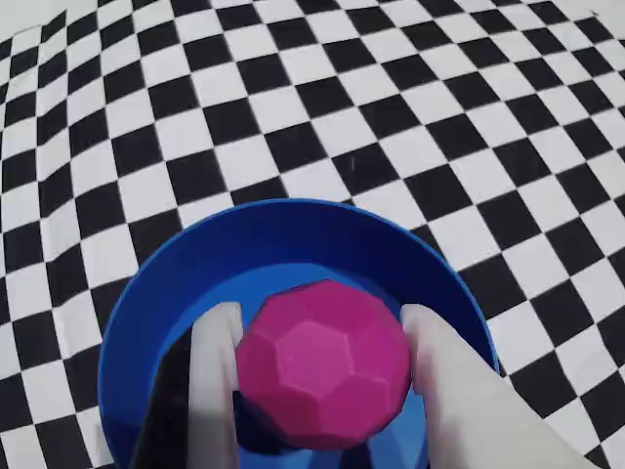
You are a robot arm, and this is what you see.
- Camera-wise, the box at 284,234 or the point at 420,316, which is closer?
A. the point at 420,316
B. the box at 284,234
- A
